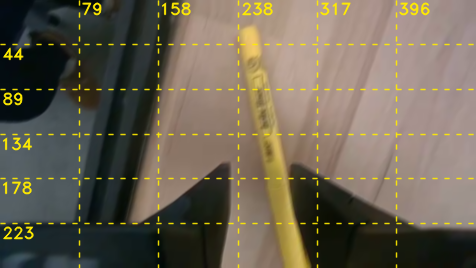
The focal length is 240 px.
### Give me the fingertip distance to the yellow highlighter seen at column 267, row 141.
1.6cm

